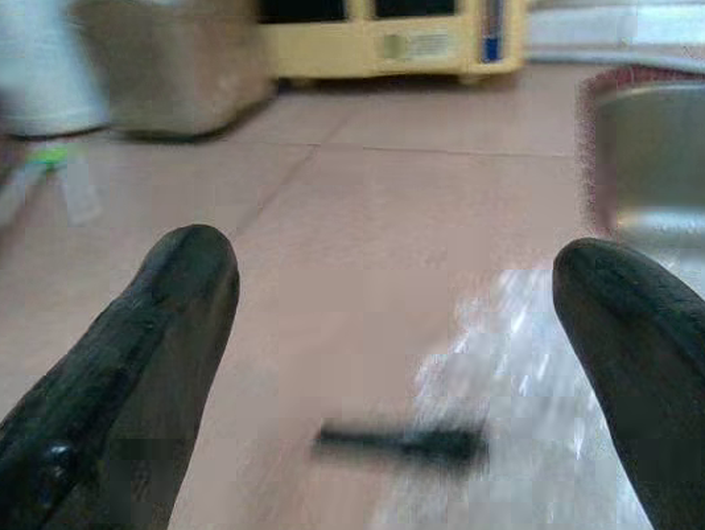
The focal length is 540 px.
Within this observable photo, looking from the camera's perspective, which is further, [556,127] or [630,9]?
[630,9]

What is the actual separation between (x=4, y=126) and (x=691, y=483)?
0.576 m

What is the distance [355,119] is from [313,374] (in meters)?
0.271

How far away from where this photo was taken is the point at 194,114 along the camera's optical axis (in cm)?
40.1

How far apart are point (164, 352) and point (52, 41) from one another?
448 millimetres

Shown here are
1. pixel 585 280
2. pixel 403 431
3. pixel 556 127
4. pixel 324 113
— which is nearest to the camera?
pixel 585 280

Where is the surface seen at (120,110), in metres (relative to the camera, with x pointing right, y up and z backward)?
(-0.183, 0.122, -0.420)

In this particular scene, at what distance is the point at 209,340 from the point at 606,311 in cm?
6.5

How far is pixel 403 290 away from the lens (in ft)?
0.832

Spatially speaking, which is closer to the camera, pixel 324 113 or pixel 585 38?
pixel 324 113

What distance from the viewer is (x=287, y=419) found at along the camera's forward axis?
0.197 meters

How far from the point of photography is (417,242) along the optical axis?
28.6 centimetres

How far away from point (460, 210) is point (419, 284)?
2.85 inches

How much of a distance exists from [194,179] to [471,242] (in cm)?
20.1

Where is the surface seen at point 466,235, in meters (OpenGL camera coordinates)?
(0.062, 0.016, -0.286)

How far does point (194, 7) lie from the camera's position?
0.368 meters

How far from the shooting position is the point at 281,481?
0.179m

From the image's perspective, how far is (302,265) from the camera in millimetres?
277

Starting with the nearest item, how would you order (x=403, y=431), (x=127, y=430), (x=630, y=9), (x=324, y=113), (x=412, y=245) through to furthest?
(x=127, y=430) < (x=403, y=431) < (x=412, y=245) < (x=324, y=113) < (x=630, y=9)

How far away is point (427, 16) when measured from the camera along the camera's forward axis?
410mm

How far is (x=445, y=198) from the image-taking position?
319 millimetres

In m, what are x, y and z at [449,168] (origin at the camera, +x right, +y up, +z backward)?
(0.064, 0.064, -0.349)

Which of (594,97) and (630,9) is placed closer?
(594,97)
